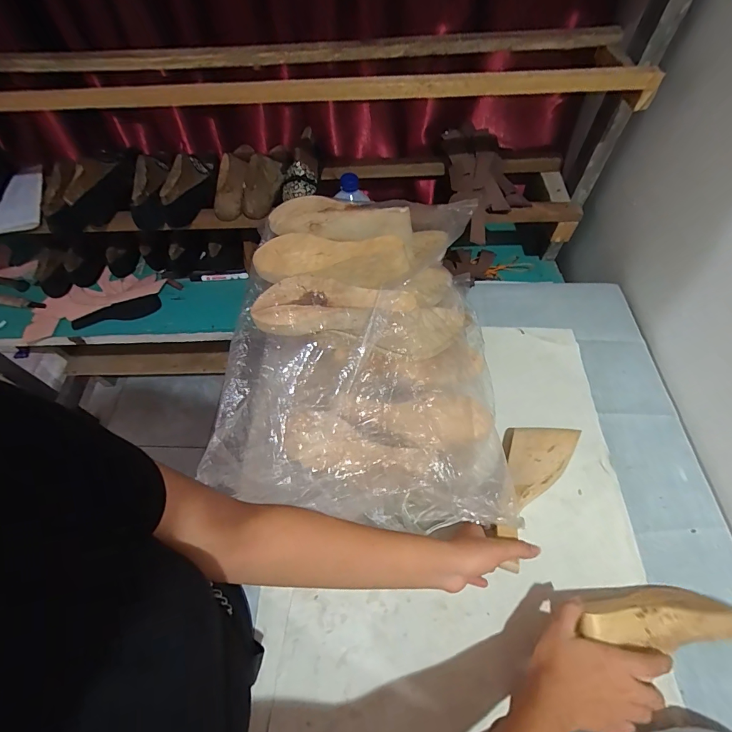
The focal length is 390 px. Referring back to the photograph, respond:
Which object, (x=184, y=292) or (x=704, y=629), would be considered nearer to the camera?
(x=704, y=629)

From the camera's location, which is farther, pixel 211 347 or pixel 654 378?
pixel 211 347

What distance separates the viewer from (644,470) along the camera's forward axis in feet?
1.895

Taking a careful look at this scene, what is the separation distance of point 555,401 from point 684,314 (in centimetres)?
25.1

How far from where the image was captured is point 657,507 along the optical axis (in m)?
0.548

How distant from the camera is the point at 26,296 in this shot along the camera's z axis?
3.170 ft

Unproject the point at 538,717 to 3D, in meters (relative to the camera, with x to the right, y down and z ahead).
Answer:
(0.148, 0.303, 0.332)

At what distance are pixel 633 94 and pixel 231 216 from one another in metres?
0.747

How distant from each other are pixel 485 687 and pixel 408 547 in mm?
203

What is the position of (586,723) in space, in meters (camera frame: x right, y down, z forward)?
(0.208, 0.337, 0.364)

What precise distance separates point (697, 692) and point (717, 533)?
198mm

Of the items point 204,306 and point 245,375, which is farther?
point 204,306

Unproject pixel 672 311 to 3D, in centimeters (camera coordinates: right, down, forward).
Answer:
(51.7, -9.2, 65.1)

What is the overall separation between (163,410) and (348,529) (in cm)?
129.8

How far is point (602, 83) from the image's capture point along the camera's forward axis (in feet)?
1.939

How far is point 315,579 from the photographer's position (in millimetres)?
369

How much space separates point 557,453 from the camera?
0.536 meters

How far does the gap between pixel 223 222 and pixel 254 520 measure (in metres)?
0.658

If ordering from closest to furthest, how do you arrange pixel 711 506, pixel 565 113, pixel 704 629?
pixel 704 629 < pixel 711 506 < pixel 565 113

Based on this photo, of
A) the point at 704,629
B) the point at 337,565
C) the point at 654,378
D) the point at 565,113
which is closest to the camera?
the point at 337,565

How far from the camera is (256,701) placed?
17.03 inches

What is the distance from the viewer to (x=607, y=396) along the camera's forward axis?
640mm

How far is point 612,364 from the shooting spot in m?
0.674
